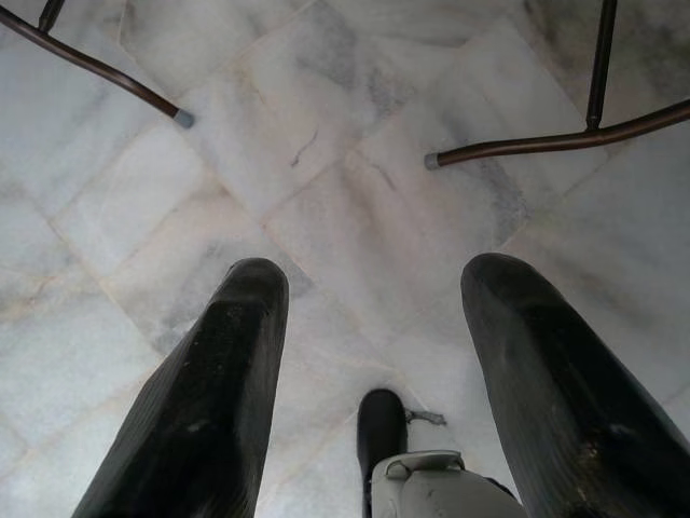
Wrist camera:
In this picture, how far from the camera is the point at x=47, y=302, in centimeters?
About 69.2 centimeters.
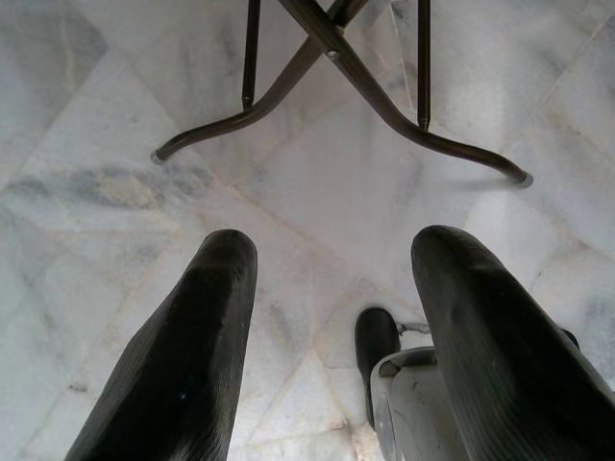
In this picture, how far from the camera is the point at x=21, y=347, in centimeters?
About 66.9 centimeters.
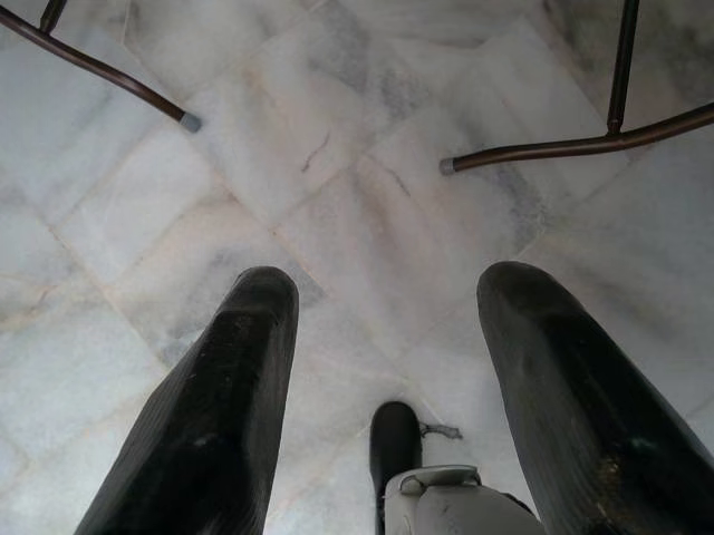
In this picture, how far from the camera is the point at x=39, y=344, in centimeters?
About 68.3 centimeters.
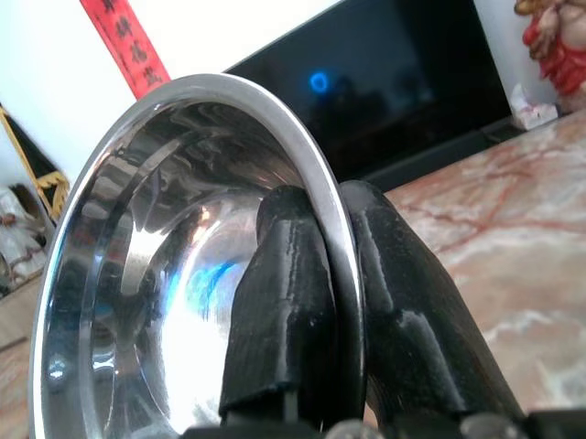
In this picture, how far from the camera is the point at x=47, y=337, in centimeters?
About 14.3 centimeters.
